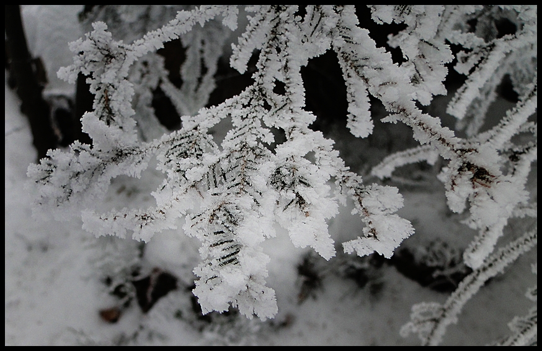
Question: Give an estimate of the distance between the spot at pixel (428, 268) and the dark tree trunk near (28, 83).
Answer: About 79.0 centimeters

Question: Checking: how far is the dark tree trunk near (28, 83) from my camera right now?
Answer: About 55.9 centimeters

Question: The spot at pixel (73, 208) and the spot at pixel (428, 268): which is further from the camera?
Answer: The spot at pixel (428, 268)

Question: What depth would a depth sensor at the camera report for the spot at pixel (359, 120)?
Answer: About 23.0 centimeters

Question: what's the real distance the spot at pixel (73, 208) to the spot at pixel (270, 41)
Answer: About 18.2 centimeters

